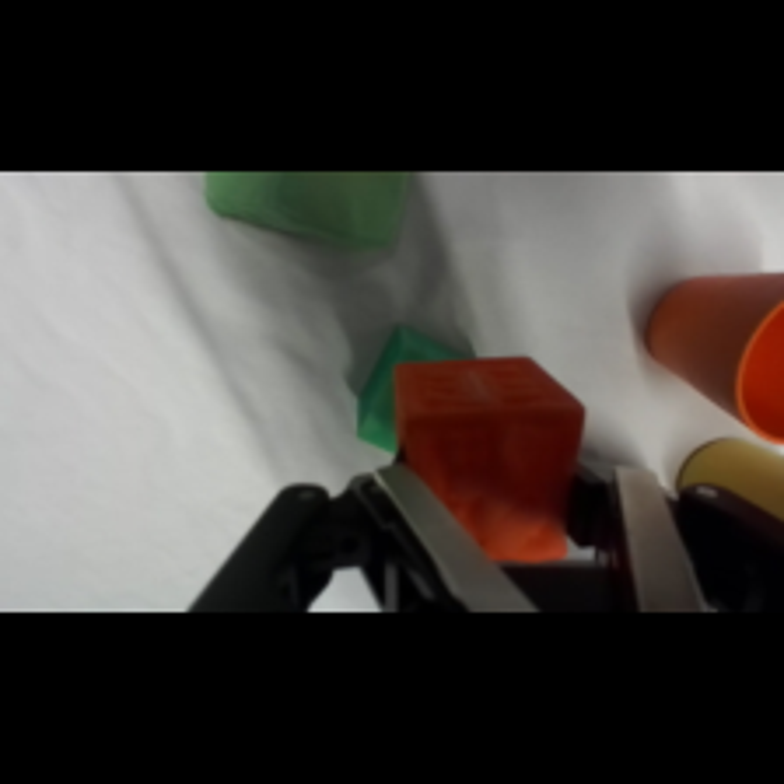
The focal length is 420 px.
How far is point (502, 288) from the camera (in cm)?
24.6
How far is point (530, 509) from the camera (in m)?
0.128
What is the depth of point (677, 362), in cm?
23.5
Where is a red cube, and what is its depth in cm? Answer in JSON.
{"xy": [495, 442], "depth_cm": 12.0}
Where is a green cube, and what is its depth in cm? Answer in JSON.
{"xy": [344, 208], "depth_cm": 19.8}
